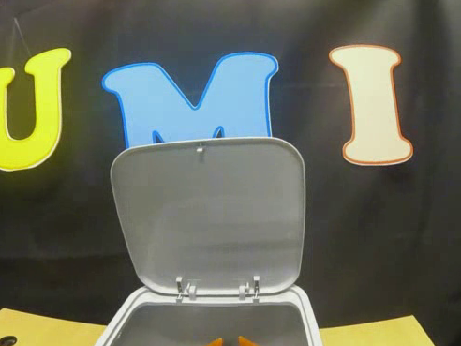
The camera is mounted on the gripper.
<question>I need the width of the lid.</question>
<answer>19.3 centimetres</answer>
